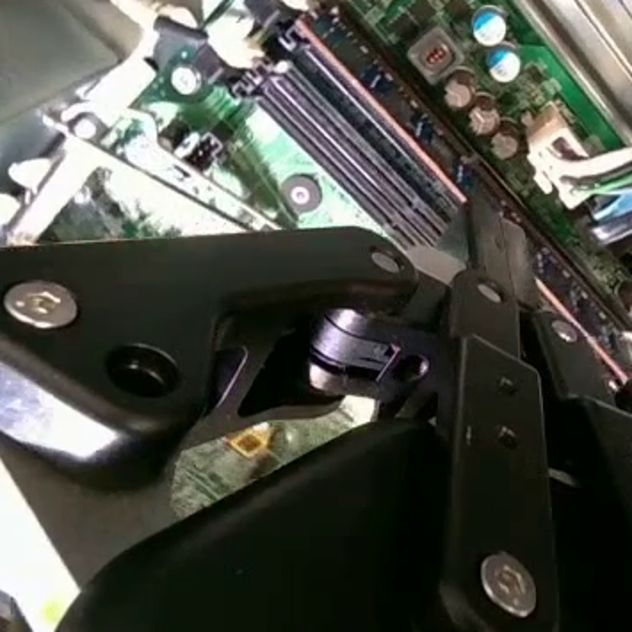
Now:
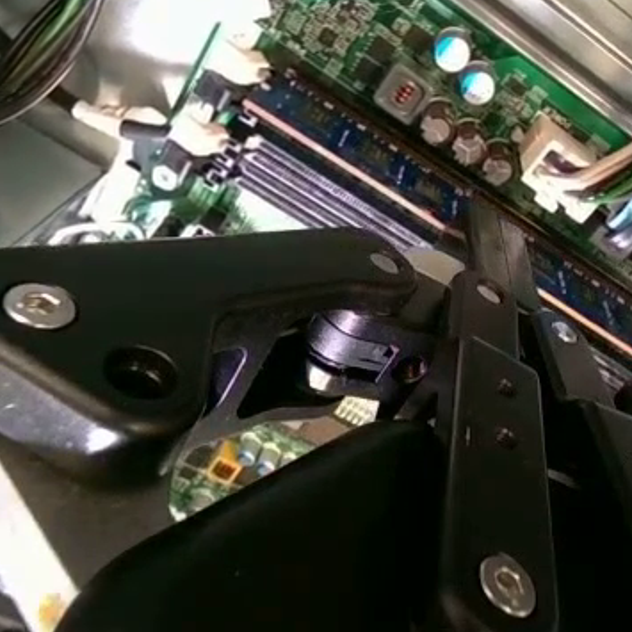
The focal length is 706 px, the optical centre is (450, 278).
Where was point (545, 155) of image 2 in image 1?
[554, 140]
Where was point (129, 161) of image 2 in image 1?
[147, 57]
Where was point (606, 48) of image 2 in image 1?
[618, 59]
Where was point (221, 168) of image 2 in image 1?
[249, 83]
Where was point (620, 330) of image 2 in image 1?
[580, 312]
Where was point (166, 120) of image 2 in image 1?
[199, 25]
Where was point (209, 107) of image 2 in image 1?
[249, 23]
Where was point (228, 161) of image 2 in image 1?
[257, 78]
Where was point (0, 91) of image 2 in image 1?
out of view
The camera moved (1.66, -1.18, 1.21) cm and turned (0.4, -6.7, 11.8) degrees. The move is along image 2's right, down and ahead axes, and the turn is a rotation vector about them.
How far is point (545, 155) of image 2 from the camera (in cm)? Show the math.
Same point in image 1: (554, 140)
Lens distortion: small
Without the rotation = (554, 140) rotated by (-0.4, 6.7, -11.8) degrees = (608, 115)
Parallax in x = 608 − 545 = 63 px
Pixels from centre = 608 − 450 = 158 px
Depth = (focal length × move right − pixels from centre × move ahead) / parallax = (706 × 1.66 − 158 × 1.21) / 63 = (1171.96 − 191.18) / 63 = 980.78 / 63 = 15.6 cm
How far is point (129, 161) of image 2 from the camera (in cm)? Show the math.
Same point in image 1: (147, 57)
Lens distortion: small
Without the rotation = (147, 57) rotated by (-0.4, 6.7, -11.8) degrees = (205, 127)
Parallax in x = 205 − 129 = 76 px
Pixels from centre = 205 − 450 = -245 px
Depth = (focal length × move right − pixels from centre × move ahead) / parallax = (706 × 1.66 − (-245) × 1.21) / 76 = (1171.96 − (-296.45)) / 76 = 1468.41 / 76 = 19.3 cm
